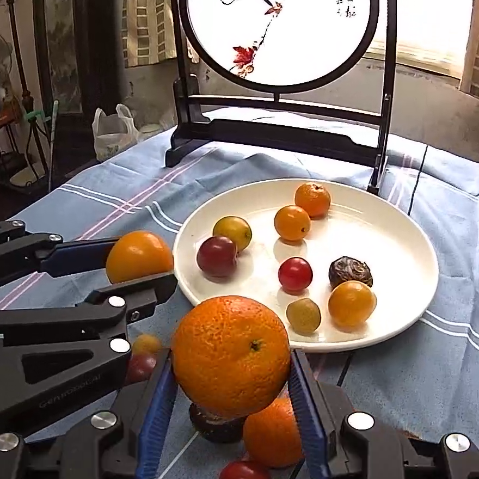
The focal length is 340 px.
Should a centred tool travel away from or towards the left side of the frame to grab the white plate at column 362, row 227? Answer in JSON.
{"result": "away from"}
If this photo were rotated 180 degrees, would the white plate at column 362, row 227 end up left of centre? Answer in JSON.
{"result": "yes"}
